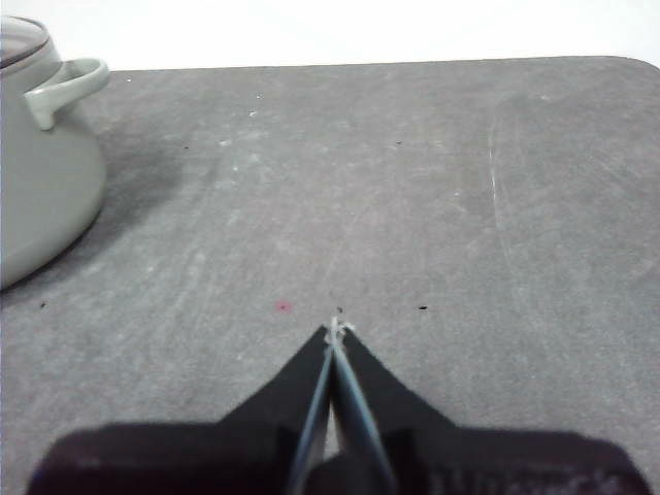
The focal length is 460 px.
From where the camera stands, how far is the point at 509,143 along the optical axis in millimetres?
468

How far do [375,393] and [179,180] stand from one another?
15.13 inches

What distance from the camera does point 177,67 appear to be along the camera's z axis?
2.342 ft

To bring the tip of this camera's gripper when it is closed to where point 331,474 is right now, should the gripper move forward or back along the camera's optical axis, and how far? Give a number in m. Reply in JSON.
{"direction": "back", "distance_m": 0.020}

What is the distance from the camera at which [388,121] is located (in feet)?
1.726

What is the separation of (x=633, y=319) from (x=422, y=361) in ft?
0.432

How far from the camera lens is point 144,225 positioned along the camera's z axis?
37.5 cm

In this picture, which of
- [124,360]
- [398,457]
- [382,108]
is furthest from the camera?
[382,108]

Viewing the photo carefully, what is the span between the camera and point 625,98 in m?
0.554

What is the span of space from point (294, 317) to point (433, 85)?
445 millimetres

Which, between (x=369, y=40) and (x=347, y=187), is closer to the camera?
(x=347, y=187)

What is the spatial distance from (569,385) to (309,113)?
41.4cm

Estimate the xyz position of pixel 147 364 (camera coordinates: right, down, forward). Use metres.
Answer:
(-0.107, 0.067, 0.262)

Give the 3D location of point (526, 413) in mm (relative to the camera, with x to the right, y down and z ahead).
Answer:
(93, 82, 230)

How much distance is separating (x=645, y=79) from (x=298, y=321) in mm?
594

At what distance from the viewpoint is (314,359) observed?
0.104m

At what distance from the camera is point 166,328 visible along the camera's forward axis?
11.17 inches

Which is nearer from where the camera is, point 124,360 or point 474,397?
point 474,397

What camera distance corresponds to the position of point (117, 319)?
29.1 centimetres

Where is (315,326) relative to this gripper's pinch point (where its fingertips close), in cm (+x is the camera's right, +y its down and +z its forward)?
(-1.5, 1.9, 15.8)

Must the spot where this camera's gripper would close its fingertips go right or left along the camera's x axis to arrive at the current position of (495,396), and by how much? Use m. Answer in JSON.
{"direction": "right", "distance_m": 0.079}

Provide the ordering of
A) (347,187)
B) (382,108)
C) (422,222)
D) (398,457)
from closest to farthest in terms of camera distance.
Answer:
(398,457)
(422,222)
(347,187)
(382,108)

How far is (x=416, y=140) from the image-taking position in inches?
19.04

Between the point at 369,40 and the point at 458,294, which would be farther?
the point at 369,40

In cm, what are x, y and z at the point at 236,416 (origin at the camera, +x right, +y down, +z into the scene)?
(-1.8, 3.0, 8.3)

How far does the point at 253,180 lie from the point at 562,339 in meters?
0.286

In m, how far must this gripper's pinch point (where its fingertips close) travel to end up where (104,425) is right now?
0.172
